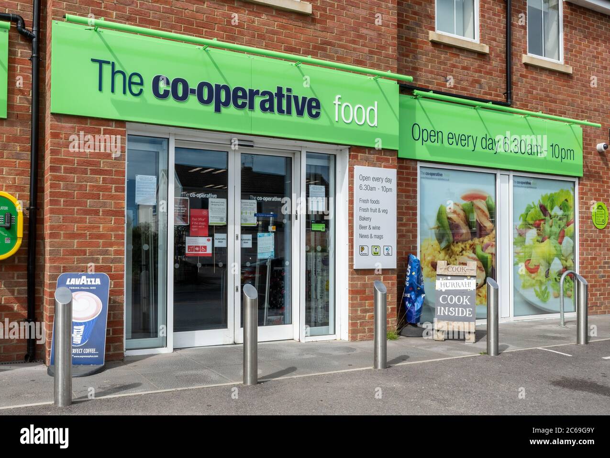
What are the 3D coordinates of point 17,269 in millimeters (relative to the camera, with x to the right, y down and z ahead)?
(-3292, 457, 6583)

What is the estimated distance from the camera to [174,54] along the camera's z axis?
275 inches

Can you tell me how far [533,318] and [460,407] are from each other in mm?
6385

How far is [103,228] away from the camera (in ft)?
21.7

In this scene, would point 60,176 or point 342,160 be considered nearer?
point 60,176

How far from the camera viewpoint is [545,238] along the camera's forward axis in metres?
11.1

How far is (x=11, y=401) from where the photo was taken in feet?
16.7

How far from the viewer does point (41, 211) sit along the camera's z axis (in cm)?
671

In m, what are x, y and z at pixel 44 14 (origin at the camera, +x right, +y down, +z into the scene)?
(-3.07, -2.52, 6.77)

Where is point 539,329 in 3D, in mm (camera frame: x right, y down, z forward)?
(3989, 1705, 9751)

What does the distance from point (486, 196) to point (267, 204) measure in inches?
174

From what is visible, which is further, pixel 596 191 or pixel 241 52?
pixel 596 191

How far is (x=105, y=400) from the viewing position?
16.8ft

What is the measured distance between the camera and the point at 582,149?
1159 centimetres

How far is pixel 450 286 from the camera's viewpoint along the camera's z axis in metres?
8.58

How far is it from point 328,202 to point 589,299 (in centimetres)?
650

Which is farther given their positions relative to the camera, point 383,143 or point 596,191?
point 596,191

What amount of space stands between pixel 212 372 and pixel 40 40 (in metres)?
4.33

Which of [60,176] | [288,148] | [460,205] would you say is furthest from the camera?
[460,205]

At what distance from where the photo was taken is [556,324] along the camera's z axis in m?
10.4

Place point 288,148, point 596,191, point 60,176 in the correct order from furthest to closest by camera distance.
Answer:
point 596,191
point 288,148
point 60,176

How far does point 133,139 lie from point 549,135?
7.82m

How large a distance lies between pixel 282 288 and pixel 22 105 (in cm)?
404
